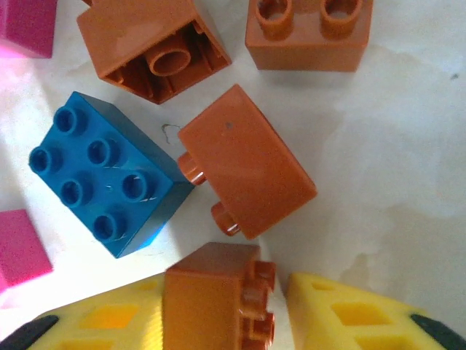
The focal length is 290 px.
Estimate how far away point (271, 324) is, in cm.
7.7
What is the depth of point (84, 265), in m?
0.116
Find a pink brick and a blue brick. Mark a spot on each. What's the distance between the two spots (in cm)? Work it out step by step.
Pink brick: pixel (26, 20), depth ≈ 10.8 cm
Blue brick: pixel (107, 171), depth ≈ 8.9 cm
Gap in the image plane ≈ 7.0 cm
Depth gap = 10.8 - 8.9 = 1.9 cm
Total distance = √(gap in the image plane² + depth gap²) = √(7.0² + 1.9²) = 7.3 cm
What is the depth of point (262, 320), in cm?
7.6
